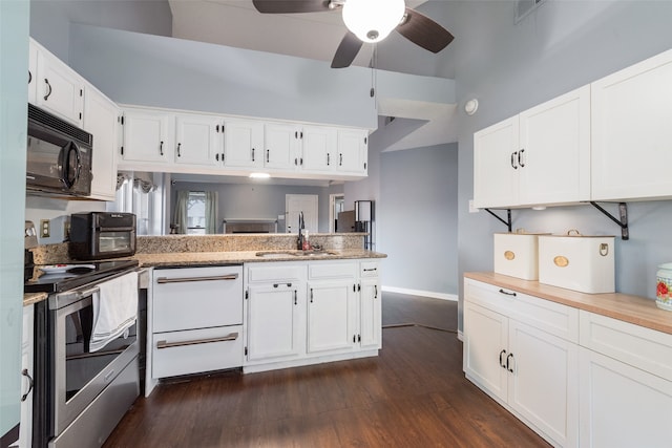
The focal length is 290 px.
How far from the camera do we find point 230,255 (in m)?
2.67

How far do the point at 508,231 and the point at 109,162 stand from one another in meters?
3.39

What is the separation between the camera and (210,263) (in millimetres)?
2270

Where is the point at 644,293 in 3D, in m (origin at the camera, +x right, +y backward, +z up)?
(1.73, -1.64, -0.39)

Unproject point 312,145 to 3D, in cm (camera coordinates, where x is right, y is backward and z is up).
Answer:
(-24, -295, 79)

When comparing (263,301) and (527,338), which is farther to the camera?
(263,301)

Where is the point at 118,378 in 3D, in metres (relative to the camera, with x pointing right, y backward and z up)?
(-1.33, -1.78, -0.94)

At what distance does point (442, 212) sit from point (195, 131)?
3.75 meters

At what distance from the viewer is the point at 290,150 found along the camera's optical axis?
287cm

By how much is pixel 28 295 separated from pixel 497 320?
8.24 feet

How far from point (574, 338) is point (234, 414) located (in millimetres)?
2027

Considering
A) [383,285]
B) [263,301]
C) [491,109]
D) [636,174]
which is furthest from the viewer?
[383,285]

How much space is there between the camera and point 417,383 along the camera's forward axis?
2.28 metres

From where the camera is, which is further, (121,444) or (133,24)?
(133,24)

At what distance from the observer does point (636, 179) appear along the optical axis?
1.40 metres

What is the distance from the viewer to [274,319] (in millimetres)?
2436

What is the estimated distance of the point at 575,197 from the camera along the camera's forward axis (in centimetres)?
170

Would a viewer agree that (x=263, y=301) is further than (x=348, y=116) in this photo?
No

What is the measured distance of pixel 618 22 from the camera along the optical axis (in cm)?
179

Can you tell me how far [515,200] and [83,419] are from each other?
2.87 m

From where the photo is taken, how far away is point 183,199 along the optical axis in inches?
240

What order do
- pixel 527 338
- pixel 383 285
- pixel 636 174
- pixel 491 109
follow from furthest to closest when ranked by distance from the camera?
pixel 383 285
pixel 491 109
pixel 527 338
pixel 636 174

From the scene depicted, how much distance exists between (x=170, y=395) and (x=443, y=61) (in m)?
4.36
